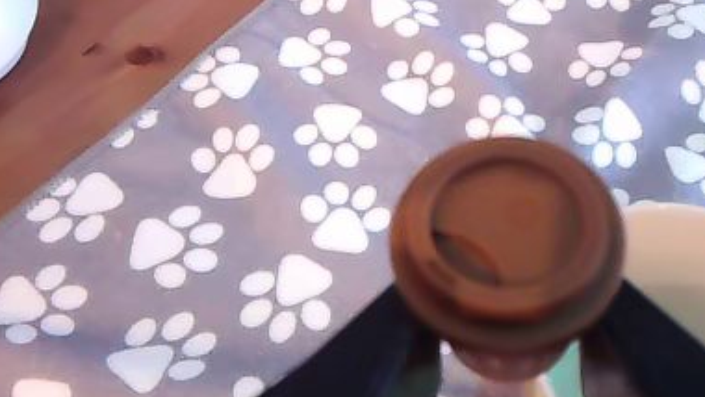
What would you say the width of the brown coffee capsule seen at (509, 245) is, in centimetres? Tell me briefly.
That'd be about 2.7 cm.
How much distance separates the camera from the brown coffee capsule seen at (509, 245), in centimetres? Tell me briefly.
About 9.7 cm.
